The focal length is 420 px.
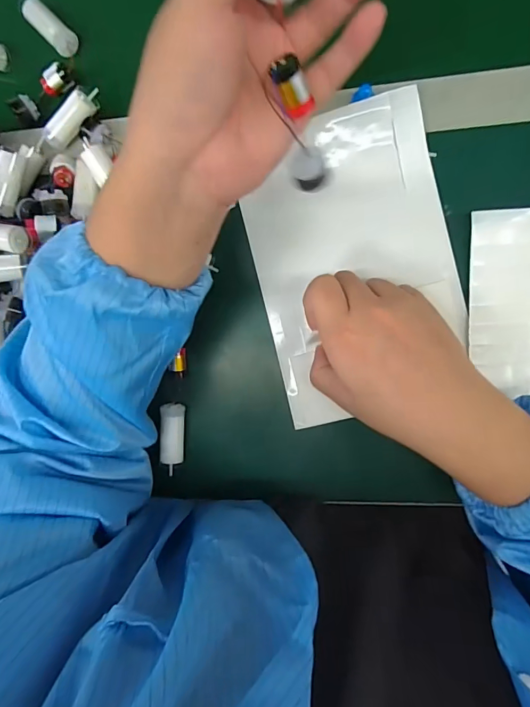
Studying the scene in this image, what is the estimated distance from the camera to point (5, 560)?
21.7 cm

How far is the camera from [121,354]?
0.24 meters

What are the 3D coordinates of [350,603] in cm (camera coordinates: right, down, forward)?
(4.6, 13.4, 22.9)

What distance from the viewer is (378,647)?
206 millimetres

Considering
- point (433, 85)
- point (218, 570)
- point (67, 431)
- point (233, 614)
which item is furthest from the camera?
point (433, 85)

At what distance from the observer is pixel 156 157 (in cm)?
19.1

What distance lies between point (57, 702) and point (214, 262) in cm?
28.1

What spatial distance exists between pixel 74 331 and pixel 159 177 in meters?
0.10

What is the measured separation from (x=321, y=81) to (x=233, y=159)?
0.230 ft

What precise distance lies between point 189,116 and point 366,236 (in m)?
0.18

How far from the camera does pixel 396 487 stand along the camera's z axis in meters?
0.35

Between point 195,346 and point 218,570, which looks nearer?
point 218,570

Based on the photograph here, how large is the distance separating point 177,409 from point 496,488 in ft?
0.78

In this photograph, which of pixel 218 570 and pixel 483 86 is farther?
pixel 483 86

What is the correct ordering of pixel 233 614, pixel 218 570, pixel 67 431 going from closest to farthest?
pixel 233 614
pixel 218 570
pixel 67 431

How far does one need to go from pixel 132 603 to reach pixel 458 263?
310 millimetres

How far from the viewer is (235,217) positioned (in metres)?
0.34

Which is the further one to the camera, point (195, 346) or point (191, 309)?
point (195, 346)

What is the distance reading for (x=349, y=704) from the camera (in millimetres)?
177

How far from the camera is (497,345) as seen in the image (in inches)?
12.65

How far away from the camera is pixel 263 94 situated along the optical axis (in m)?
0.21

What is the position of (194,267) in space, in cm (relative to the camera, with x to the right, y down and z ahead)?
(-4.1, -5.0, 23.9)

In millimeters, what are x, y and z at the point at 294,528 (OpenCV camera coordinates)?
(21, 121, 295)
